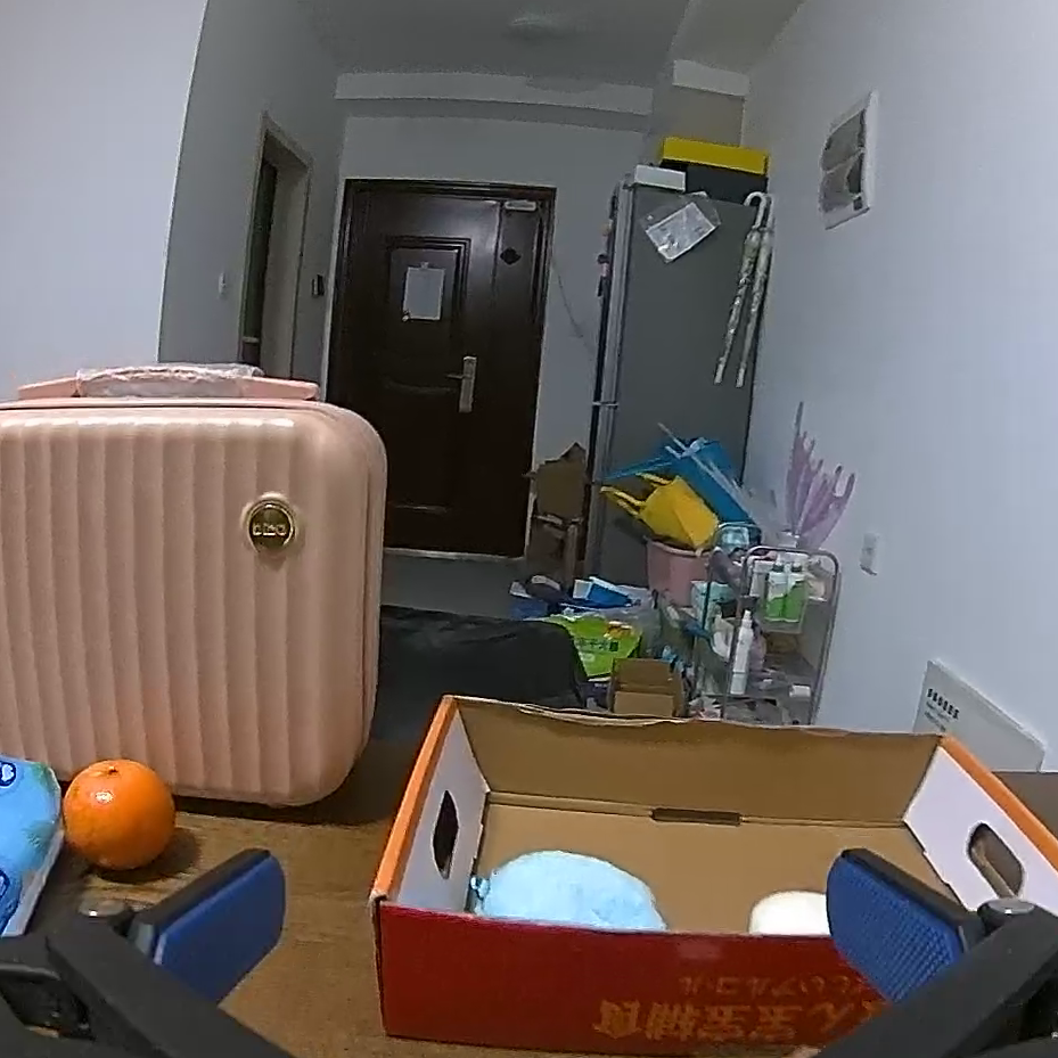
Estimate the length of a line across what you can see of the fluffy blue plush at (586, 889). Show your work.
Actual span: about 7.8 cm
Opposite edges: (489, 879), (652, 897)
Span in pixels = sqrt((652 - 489)^2 + (897 - 879)^2) = 164 px
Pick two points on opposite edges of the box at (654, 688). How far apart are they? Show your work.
Actual span: about 19.4 cm
Opposite edges: (611, 686), (682, 690)
Span in pixels = sqrt((682 - 611)^2 + (690 - 686)^2) = 71 px
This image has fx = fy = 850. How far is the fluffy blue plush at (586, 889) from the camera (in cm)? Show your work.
Depth = focal length * actual span / span in pixels = 850 * 7.8 / 164 = 40.4 cm
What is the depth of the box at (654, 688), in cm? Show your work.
Depth = focal length * actual span / span in pixels = 850 * 19.4 / 71 = 232.3 cm
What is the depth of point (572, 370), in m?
4.554
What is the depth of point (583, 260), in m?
4.351
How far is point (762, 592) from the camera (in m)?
2.005
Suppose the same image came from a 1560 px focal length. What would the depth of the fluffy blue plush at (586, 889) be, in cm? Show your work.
Depth = focal length * actual span / span in pixels = 1560 * 7.8 / 164 = 74.2 cm
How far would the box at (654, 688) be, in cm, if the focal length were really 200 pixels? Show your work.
Depth = focal length * actual span / span in pixels = 200 * 19.4 / 71 = 54.6 cm
